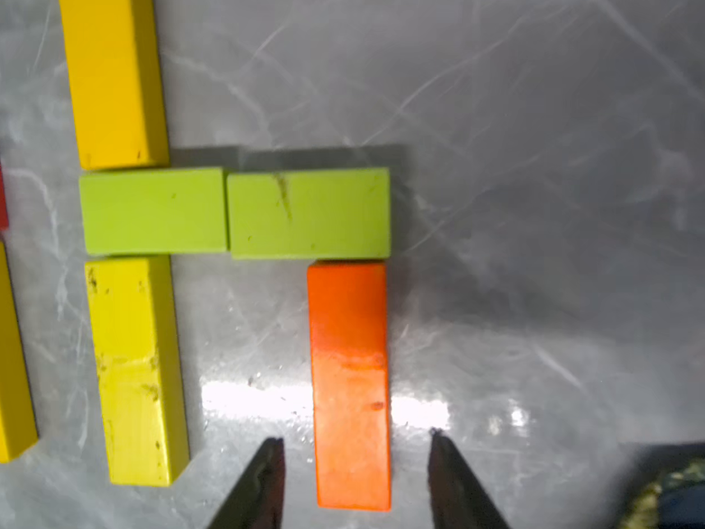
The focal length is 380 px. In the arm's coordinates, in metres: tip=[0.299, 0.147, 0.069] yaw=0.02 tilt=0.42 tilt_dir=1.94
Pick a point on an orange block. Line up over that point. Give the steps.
Orange block: at (347, 359)
Where the gripper would land: (360, 383)
Gap right in the image ≈ -0.005 m
Gap up in the image ≈ 0.008 m
Image right, in the arm's axes = (cos(yaw), sin(yaw)) = (cos(0.02), sin(0.02)) = (1.000, 0.020)
Image up, in the arm's axes = (-sin(yaw), cos(yaw)) = (-0.020, 1.000)
Move = gap right × image right + gap up × image up = -0.005 × (1.000, 0.020) + 0.008 × (-0.020, 1.000) = (-0.005, 0.008) m
Target = tip + move = (0.299, 0.147) + (-0.005, 0.008) = (0.294, 0.155) m
Length of the move = √((-0.005)² + 0.008²) = 0.009 m
Already lined up (within 0.02 m)? 0.009 < 0.02, so yes
